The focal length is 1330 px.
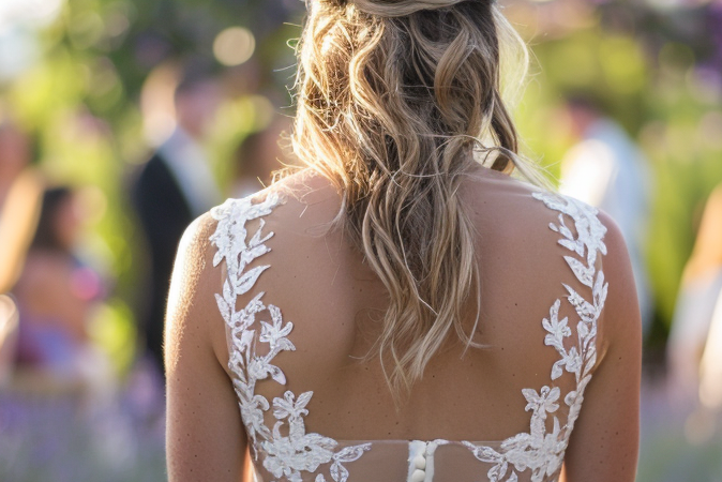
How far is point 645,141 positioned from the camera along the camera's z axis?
1132cm

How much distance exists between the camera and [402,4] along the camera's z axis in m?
1.74

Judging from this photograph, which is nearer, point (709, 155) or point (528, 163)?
point (528, 163)

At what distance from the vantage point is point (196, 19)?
8.51 meters

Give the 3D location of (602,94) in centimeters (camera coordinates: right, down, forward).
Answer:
(210, -127, 1148)

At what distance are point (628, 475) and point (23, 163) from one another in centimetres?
608

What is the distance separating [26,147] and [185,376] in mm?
6005

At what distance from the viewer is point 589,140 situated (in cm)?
753

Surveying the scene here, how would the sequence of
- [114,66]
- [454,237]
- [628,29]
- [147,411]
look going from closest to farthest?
[454,237]
[147,411]
[114,66]
[628,29]

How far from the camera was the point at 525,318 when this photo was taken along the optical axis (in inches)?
69.7

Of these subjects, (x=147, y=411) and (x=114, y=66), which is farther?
(x=114, y=66)

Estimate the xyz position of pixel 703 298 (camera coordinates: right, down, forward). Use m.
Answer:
(1.78, 0.30, 6.84)

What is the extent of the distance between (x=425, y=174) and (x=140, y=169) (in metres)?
5.39

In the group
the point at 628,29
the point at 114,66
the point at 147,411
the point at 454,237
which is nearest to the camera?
the point at 454,237

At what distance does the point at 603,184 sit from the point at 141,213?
8.28 feet

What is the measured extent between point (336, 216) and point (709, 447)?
4233 millimetres

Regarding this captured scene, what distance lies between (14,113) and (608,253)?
10.5m

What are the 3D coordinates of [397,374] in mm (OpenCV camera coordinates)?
(48, 174, 1726)

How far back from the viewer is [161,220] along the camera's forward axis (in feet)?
22.6

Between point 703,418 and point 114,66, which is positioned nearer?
point 703,418

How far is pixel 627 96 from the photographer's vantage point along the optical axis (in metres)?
11.6

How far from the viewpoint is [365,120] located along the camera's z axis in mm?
1772

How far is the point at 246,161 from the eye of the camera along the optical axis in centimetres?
683
